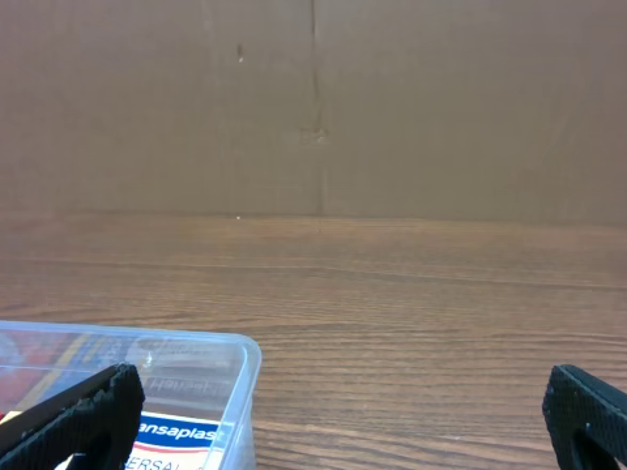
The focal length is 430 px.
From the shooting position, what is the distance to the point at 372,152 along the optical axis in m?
0.58

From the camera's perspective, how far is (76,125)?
640mm

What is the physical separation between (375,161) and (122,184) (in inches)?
15.46

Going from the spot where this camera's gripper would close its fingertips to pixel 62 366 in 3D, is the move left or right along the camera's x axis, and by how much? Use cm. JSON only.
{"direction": "left", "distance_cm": 16.1}

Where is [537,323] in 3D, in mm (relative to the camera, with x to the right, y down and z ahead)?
(214, 84, 391)

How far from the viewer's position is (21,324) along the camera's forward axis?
0.870ft

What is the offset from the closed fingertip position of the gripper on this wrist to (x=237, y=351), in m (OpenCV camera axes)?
(-0.047, 0.030, 0.140)

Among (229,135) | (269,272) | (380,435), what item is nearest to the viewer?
(380,435)

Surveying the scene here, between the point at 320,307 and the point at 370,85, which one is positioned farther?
the point at 370,85

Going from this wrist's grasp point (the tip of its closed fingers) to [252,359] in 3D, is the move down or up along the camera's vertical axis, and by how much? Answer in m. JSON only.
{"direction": "down", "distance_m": 0.032}

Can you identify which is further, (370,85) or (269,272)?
(370,85)

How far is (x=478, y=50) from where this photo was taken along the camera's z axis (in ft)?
1.66

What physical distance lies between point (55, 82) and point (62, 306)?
0.34 m

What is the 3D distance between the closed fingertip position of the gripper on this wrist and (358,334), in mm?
307

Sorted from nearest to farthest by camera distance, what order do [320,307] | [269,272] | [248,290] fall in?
[320,307] → [248,290] → [269,272]

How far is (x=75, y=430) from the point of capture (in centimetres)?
7.6

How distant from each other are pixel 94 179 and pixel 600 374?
0.70 meters

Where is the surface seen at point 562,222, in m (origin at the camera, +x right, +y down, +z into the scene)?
(0.354, -0.018, 0.580)

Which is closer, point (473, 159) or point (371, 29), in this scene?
point (371, 29)

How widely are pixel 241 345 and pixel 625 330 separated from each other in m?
0.36

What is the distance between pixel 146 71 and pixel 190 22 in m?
0.09

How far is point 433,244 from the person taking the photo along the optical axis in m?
0.54

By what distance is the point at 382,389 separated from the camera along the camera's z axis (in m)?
0.33

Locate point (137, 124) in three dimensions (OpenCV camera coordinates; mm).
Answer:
(-252, -159, 623)

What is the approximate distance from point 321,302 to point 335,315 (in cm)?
2.7

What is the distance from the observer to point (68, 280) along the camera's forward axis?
511 mm

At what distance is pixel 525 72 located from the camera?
1.661 ft
